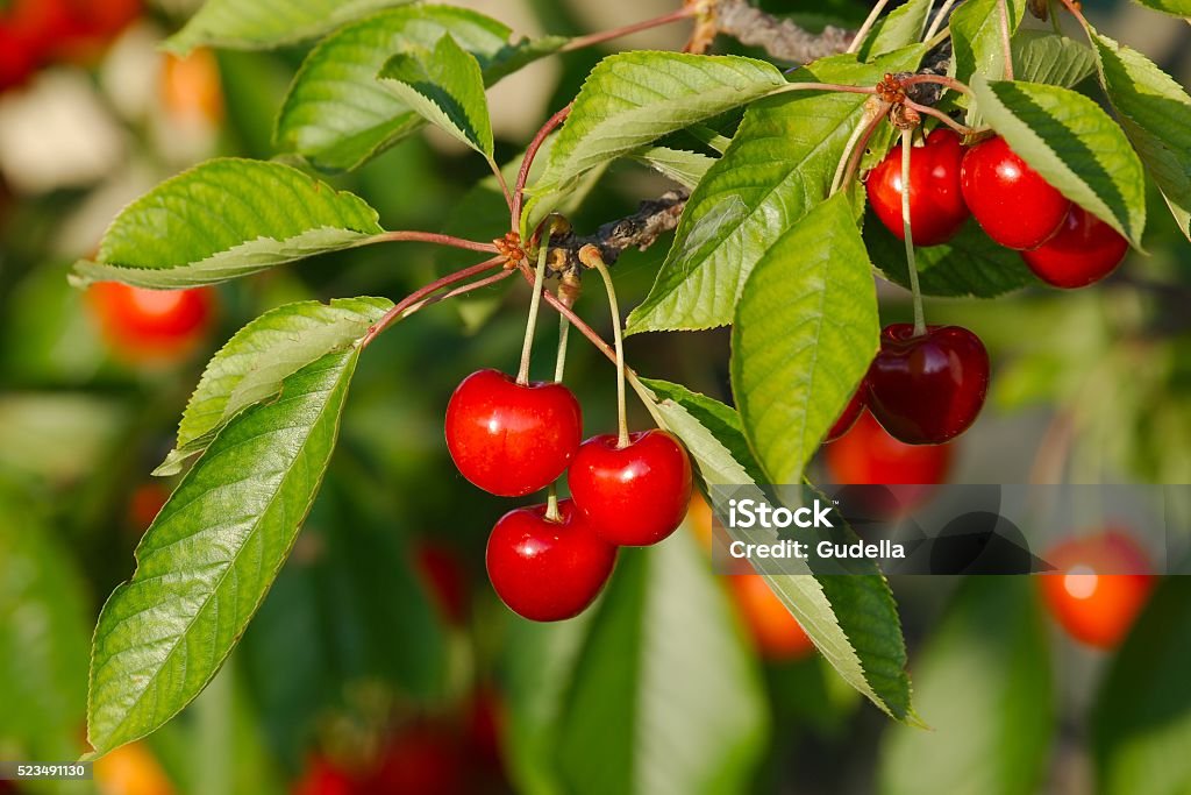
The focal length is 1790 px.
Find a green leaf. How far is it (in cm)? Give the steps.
Position in the image: (212, 554)
Opposite edges: (94, 747), (355, 347)
Size in pixels = √((355 − 94)² + (747 − 347)²) = 478 px
Actual size ≈ 7.8 cm
Depth = focal length × actual size / size in pixels = 1790 × 7.8 / 478 = 29.2 cm
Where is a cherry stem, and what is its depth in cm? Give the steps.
Position in the image: (908, 235)
Opposite edges: (901, 130), (919, 335)
Size in pixels = √((919 − 901)² + (335 − 130)²) = 206 px
Actual size ≈ 3.5 cm
Depth = focal length × actual size / size in pixels = 1790 × 3.5 / 206 = 30.4 cm
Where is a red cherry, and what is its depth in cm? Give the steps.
Position in the image: (512, 432)
Opposite edges: (447, 423), (578, 442)
Size in pixels = √((578 − 447)² + (442 − 423)²) = 132 px
Actual size ≈ 2.2 cm
Depth = focal length × actual size / size in pixels = 1790 × 2.2 / 132 = 29.8 cm
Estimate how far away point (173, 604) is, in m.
0.292
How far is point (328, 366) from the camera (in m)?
0.304
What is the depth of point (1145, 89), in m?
0.289
